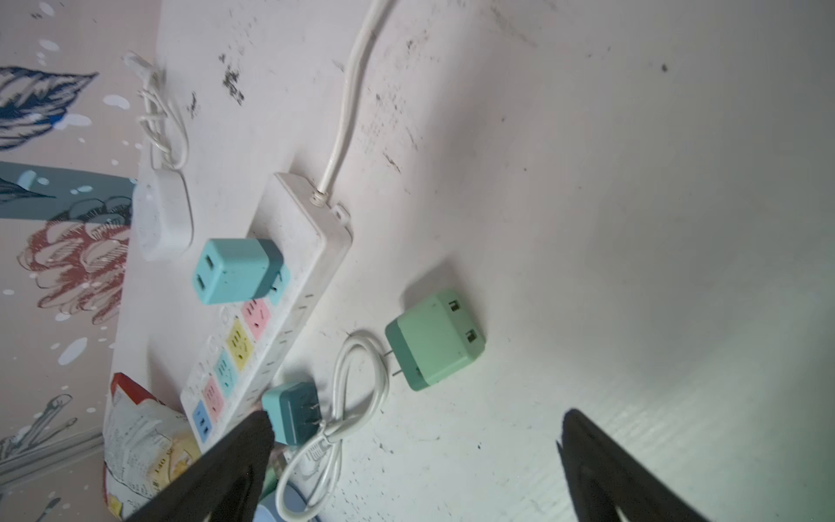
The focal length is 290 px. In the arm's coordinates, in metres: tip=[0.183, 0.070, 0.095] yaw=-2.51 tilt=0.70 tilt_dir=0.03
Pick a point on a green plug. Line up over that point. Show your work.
Green plug: pixel (436, 338)
Going straight down, the gripper lands at: (501, 336)
Offset right in the image ~ -0.027 m
Offset up in the image ~ 0.001 m
Image right, in the arm's axes = (cos(yaw), sin(yaw)) = (cos(-2.51), sin(-2.51)) = (-0.807, -0.590)
Image up, in the arm's axes = (-sin(yaw), cos(yaw)) = (0.590, -0.807)
Move = offset right * image right + offset up * image up = -0.027 * (-0.807, -0.590) + 0.001 * (0.590, -0.807) = (0.022, 0.015) m
Target = tip + move = (0.183, 0.070) + (0.022, 0.015) = (0.205, 0.085) m
Distance to move = sqrt(0.022**2 + 0.015**2) = 0.027 m
Lined up already (within 0.02 m)? 0.027 >= 0.02, so no
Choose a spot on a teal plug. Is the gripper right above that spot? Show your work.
Teal plug: pixel (237, 270)
Going straight down, the gripper lands at: (501, 336)
Offset right in the image ~ -0.156 m
Offset up in the image ~ 0.032 m
Image right, in the arm's axes = (cos(yaw), sin(yaw)) = (cos(-2.51), sin(-2.51)) = (-0.807, -0.590)
Image up, in the arm's axes = (-sin(yaw), cos(yaw)) = (0.590, -0.807)
Move = offset right * image right + offset up * image up = -0.156 * (-0.807, -0.590) + 0.032 * (0.590, -0.807) = (0.145, 0.066) m
Target = tip + move = (0.183, 0.070) + (0.145, 0.066) = (0.328, 0.136) m
Distance to move = sqrt(0.145**2 + 0.066**2) = 0.159 m
Lined up (within 0.02 m)? 0.159 >= 0.02, so no
